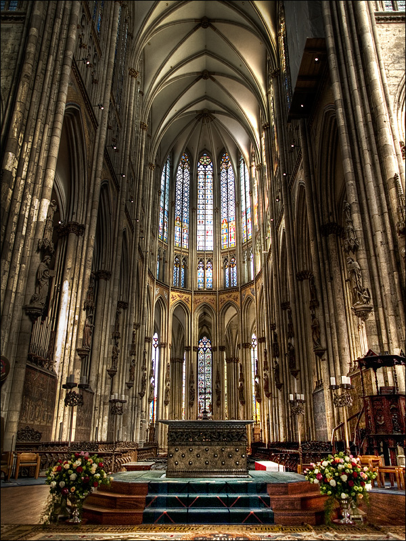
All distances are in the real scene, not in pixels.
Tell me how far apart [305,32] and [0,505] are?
1581 centimetres

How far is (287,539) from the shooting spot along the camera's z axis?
5.28 meters

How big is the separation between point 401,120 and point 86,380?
12227 millimetres

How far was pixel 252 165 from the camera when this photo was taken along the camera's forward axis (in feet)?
124

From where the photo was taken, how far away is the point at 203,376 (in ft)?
124

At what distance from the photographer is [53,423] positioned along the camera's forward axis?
45.2 feet

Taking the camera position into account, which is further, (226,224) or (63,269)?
(226,224)

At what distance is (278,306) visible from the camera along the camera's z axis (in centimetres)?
2611

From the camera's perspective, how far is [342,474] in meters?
6.15

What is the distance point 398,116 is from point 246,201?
2635 cm

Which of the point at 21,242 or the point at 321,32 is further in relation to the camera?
the point at 321,32

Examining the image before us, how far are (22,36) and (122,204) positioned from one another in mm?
9964

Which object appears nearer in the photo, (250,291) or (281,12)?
(281,12)

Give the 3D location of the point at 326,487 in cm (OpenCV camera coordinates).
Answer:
(166, 292, 619)

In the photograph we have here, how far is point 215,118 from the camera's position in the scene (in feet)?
126

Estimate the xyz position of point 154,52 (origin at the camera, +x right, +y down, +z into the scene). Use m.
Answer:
(-3.09, -13.96, 29.41)

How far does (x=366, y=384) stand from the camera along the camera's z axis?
40.4 feet

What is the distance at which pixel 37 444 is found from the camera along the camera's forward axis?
12062 mm

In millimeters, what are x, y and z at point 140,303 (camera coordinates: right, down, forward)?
(-3878, 2075, 28484)

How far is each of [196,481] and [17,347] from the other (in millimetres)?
5179

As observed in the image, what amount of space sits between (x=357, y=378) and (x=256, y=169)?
21989 mm

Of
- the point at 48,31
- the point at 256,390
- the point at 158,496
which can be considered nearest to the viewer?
the point at 158,496

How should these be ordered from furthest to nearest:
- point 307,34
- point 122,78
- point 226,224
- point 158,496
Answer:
point 226,224
point 122,78
point 307,34
point 158,496
